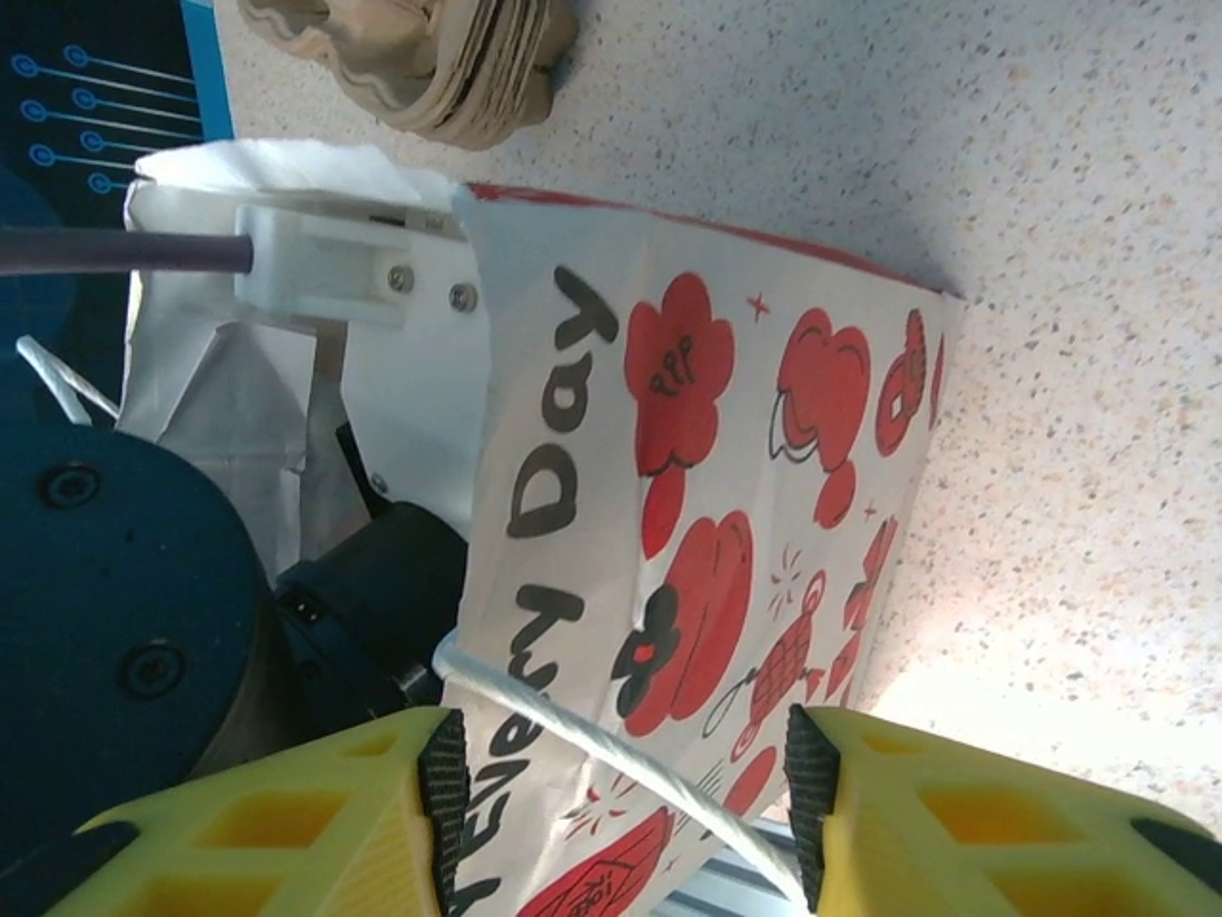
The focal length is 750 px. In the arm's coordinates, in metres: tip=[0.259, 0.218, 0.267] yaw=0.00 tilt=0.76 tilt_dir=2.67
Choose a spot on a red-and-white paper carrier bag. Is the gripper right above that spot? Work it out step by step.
Red-and-white paper carrier bag: pixel (757, 449)
Where the gripper would land: (1056, 480)
Gap right in the image ≈ -0.034 m
Gap up in the image ≈ 0.026 m
Image right, in the arm's axes = (cos(yaw), sin(yaw)) = (cos(0.00), sin(0.00)) = (1.000, 0.000)
Image up, in the arm's axes = (-sin(yaw), cos(yaw)) = (0.000, 1.000)
Move = gap right · image right + gap up · image up = -0.034 · (1.000, 0.000) + 0.026 · (0.000, 1.000) = (-0.034, 0.026) m
Target = tip + move = (0.259, 0.218) + (-0.034, 0.026) = (0.225, 0.244) m
Distance to move = √((-0.034)² + 0.026²) = 0.043 m
Lined up (within 0.02 m)? 0.043 ≥ 0.02, so no
